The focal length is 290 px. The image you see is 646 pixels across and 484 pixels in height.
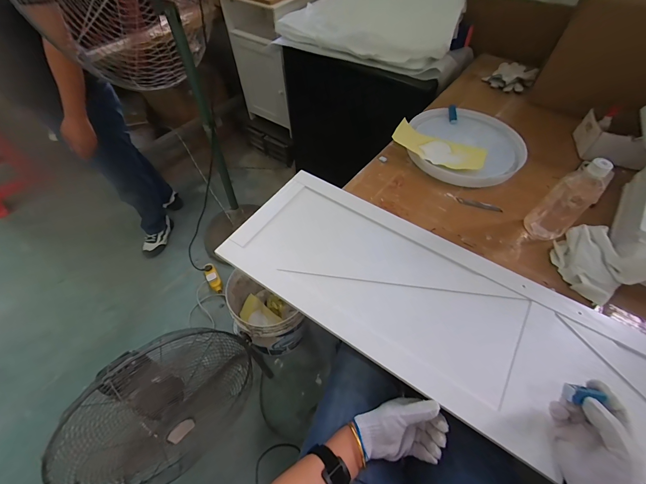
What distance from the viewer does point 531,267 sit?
2.006ft

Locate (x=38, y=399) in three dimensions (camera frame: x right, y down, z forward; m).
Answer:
(-1.158, 0.641, 1.196)

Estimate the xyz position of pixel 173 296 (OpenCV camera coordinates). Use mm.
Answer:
(-735, 270, 1446)

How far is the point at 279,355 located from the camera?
1.284 metres

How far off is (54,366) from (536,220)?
1.840 metres

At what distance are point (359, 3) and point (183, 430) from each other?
67.51 inches

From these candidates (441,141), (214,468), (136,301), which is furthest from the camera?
(136,301)

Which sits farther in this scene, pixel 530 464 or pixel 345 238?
pixel 345 238

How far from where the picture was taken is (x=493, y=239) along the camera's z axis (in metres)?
0.651

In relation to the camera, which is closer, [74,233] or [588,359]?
[588,359]

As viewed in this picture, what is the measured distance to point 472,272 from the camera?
58.1 cm

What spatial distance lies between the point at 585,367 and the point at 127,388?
105.7 cm

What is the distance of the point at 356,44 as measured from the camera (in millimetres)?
1172

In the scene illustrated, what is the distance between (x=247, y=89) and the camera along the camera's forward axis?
195.9 centimetres

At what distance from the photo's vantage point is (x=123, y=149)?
1.239 m

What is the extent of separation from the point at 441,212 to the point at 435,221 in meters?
0.034

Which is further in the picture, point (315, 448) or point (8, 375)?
point (8, 375)

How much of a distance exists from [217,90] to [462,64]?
1587mm

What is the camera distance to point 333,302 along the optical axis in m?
0.537

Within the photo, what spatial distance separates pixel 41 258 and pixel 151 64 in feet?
4.887

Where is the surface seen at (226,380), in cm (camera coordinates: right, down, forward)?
(-37.7, 54.1, 114.8)

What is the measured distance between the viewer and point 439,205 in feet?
2.322

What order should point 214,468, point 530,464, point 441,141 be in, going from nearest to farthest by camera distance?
point 530,464, point 441,141, point 214,468
